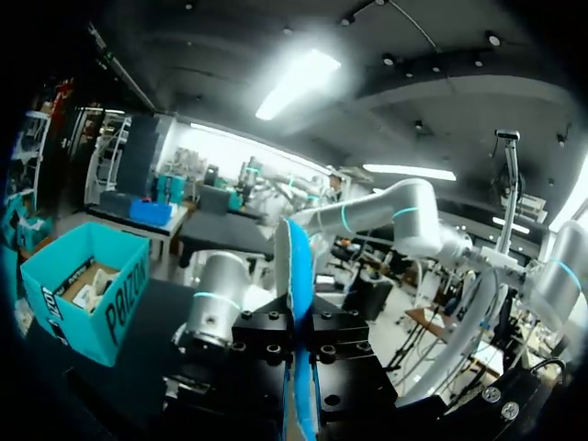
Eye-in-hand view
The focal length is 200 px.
| the insole near column 296, row 294/the spot at column 412, row 205 closer to camera | the insole near column 296, row 294 |
| depth order the spot at column 282, row 73 vs the spot at column 305, row 68 - farther | the spot at column 282, row 73 |
| farther one between the spot at column 233, row 122 and the spot at column 304, row 122 | the spot at column 233, row 122 |
| spatial distance the spot at column 304, row 122 to the insole near column 296, row 294 | 4.2 meters |
| the spot at column 390, row 322 camera distance | 2.2 meters |
| the spot at column 388, row 84 observed depth | 1.7 meters |
